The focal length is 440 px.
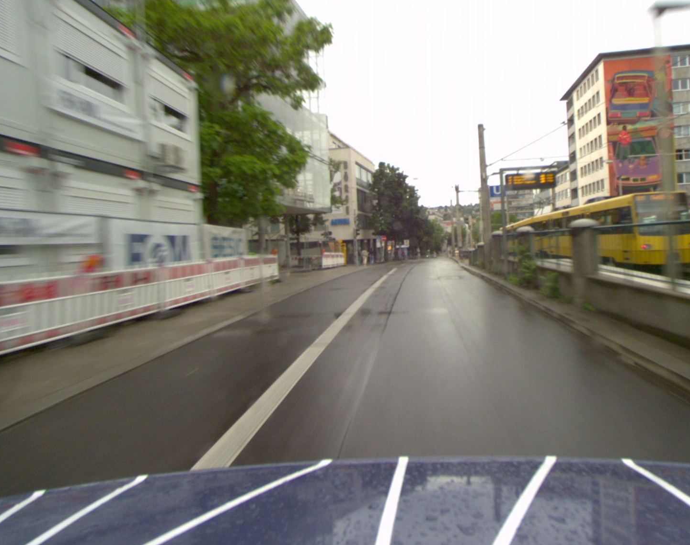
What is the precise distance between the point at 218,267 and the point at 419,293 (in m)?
5.64

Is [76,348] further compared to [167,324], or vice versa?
[167,324]

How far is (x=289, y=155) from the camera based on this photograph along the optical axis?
1660cm

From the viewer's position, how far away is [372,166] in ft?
193

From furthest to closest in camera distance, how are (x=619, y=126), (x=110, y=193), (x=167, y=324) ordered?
(x=619, y=126), (x=167, y=324), (x=110, y=193)

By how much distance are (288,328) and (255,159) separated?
26.9 ft

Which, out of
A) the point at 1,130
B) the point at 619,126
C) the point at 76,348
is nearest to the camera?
the point at 1,130

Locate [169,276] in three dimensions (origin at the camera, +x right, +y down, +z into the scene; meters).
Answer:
(-3.58, 0.05, 9.83)

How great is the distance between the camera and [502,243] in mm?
15745

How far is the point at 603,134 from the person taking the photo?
49079 millimetres

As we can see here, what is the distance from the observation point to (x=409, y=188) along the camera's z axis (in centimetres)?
6126

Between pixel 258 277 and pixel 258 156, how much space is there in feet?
13.4

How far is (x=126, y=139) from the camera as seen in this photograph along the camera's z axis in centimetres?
889

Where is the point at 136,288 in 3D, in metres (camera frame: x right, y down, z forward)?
(-3.71, 0.26, 8.65)

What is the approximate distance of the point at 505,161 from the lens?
1830 cm

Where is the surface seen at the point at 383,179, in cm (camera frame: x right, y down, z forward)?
(505, -1131, 5218)

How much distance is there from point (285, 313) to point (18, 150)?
5.59 m

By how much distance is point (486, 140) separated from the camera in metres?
18.3

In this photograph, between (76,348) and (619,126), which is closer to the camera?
(76,348)

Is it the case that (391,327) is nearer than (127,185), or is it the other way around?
(391,327)

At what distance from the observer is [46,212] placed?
279 inches

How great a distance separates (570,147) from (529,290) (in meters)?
63.5

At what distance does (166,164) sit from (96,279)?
9.31ft
